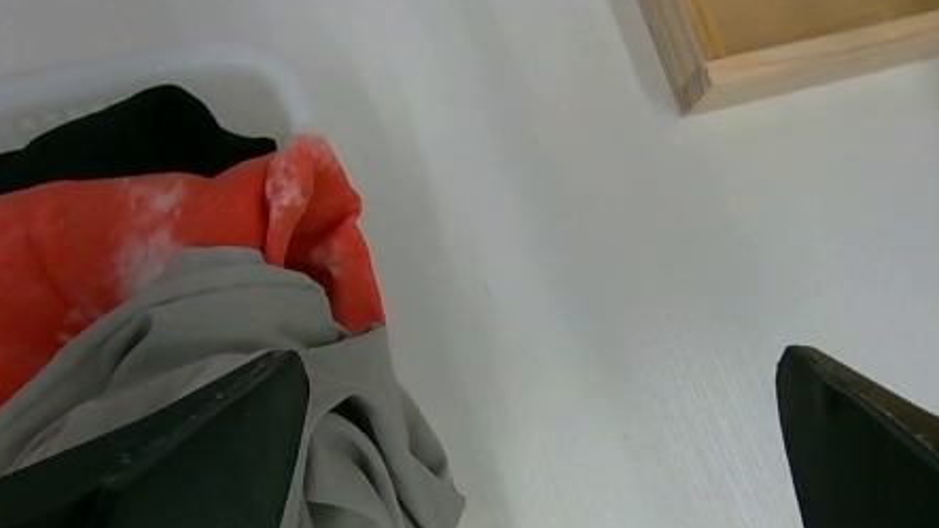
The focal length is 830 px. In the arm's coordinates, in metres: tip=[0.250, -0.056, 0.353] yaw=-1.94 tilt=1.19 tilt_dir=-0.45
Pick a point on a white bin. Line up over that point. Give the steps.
White bin: pixel (56, 104)
Going straight down, the gripper lands at: (450, 460)
Gap right in the picture: about -0.187 m
Gap up in the picture: about 0.158 m
Picture right, in the arm's axes = (cos(yaw), sin(yaw)) = (cos(-1.94), sin(-1.94)) = (-0.361, -0.933)
Picture up, in the arm's axes = (-sin(yaw), cos(yaw)) = (0.933, -0.361)
Move = gap right * picture right + gap up * picture up = -0.187 * (-0.361, -0.933) + 0.158 * (0.933, -0.361) = (0.215, 0.117) m
Goal = tip + move = (0.250, -0.056) + (0.215, 0.117) = (0.465, 0.061) m
Distance to move = sqrt(0.215^2 + 0.117^2) = 0.245 m
Lined up before the move (within 0.02 m)? 0.245 >= 0.02, so no
